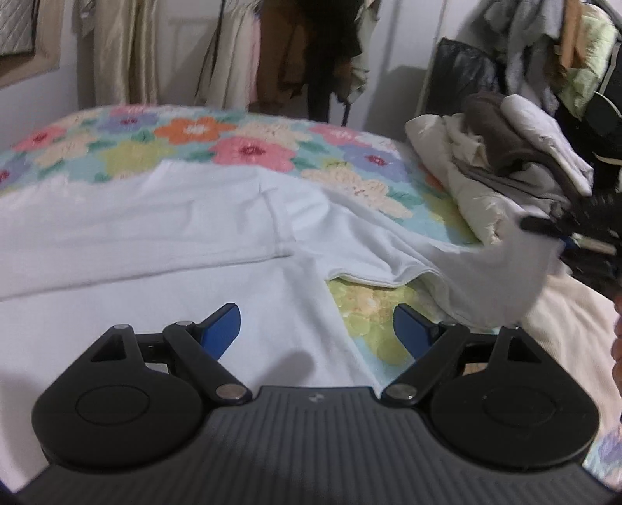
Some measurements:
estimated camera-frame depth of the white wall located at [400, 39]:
100.1 cm
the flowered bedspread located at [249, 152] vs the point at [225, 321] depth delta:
35.6 cm
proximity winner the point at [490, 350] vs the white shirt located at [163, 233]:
the point at [490, 350]
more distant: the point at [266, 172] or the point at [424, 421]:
the point at [266, 172]
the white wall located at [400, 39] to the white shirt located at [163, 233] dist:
124.9 cm
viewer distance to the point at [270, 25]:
74.8 cm
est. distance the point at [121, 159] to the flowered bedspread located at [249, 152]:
22.8 cm
